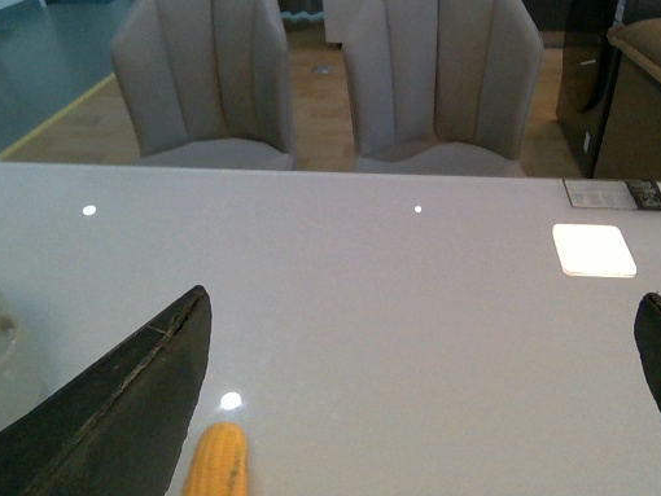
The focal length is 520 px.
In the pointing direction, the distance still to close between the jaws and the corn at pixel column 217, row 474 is 14.1 cm.
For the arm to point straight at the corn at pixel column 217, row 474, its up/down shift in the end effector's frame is 29.0 cm down.
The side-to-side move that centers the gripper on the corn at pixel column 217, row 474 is 12.6 cm left.
